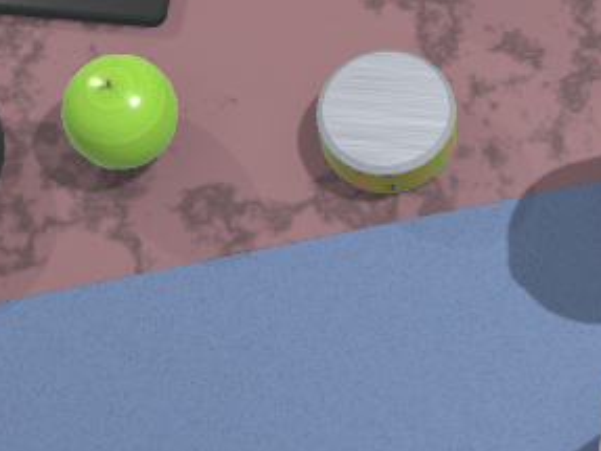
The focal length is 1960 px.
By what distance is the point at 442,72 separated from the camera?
48.53 inches

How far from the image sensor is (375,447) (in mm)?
1137

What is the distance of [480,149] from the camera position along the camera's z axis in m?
1.208

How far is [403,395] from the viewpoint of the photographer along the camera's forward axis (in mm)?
1149

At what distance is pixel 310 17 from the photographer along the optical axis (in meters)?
1.257

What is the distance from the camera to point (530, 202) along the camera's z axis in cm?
119.1
